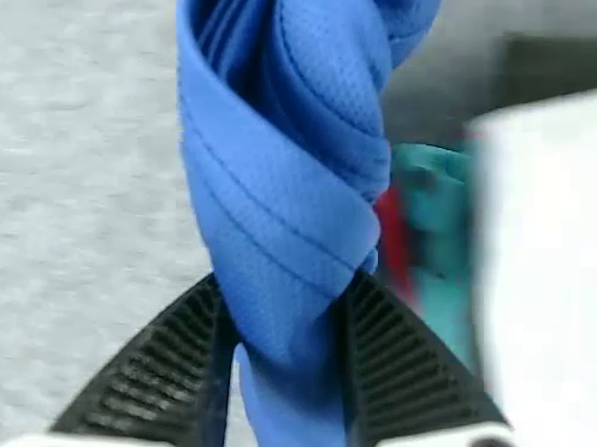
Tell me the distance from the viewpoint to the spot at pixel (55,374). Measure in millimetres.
307 millimetres.
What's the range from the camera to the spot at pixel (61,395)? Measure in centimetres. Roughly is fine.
31 centimetres.
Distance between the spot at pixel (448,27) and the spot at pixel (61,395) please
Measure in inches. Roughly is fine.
11 inches.
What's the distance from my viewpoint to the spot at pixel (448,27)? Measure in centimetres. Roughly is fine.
23 centimetres.
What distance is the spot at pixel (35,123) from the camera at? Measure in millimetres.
286 millimetres.
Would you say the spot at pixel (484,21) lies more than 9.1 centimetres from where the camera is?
Yep.
